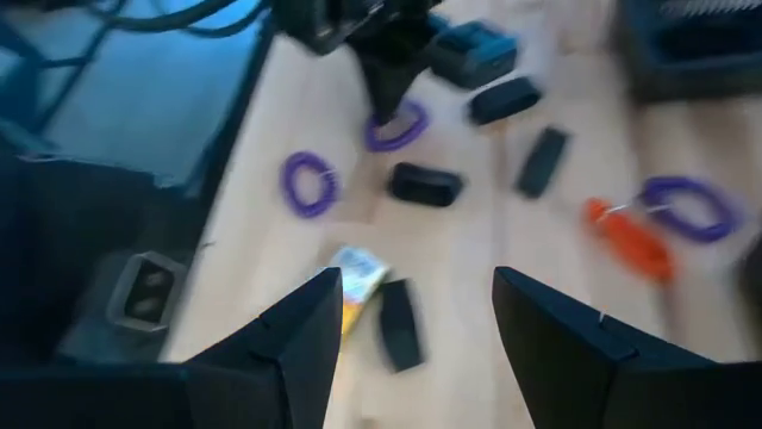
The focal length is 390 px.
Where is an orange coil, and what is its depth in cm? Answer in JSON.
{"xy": [636, 244], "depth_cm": 24.6}
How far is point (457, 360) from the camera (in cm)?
23.6
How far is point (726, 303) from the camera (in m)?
0.232
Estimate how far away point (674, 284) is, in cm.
24.0
